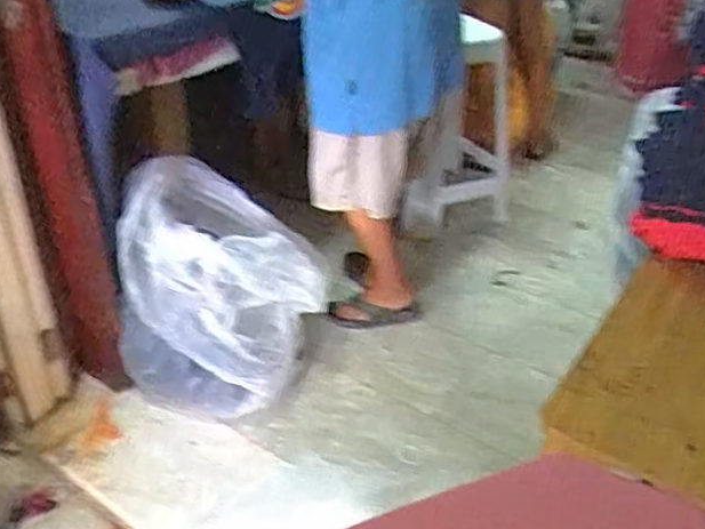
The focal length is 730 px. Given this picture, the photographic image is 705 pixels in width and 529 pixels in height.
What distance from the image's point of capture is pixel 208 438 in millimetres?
1586

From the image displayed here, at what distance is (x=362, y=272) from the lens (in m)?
1.953

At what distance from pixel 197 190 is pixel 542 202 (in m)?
1.507

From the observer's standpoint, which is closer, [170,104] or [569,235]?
[170,104]

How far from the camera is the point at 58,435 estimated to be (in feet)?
5.169

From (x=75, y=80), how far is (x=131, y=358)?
1.959ft

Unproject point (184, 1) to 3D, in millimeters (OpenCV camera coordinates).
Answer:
(-341, -534, 1505)

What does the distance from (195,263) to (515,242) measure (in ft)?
3.578

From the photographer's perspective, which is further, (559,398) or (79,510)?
(79,510)

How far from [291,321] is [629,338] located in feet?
2.525

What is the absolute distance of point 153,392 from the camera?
5.338ft

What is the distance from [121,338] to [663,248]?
109.1 centimetres

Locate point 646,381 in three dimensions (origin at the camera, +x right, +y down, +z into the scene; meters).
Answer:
(0.410, 0.163, 1.018)

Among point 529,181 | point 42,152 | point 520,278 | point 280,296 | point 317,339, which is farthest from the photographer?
point 529,181

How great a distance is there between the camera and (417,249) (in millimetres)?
2263

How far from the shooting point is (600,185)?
8.058 ft

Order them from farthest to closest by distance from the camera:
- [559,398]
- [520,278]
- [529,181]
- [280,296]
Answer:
1. [529,181]
2. [520,278]
3. [280,296]
4. [559,398]

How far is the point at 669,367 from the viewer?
40.63 inches

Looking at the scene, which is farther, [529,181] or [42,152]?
[529,181]

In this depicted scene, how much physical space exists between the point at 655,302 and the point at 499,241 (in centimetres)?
105.6

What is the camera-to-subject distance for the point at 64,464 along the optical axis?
1506mm

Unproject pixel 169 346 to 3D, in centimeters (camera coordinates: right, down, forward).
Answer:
(-37.5, 16.9, 150.6)

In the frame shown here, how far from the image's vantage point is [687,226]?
125.3cm
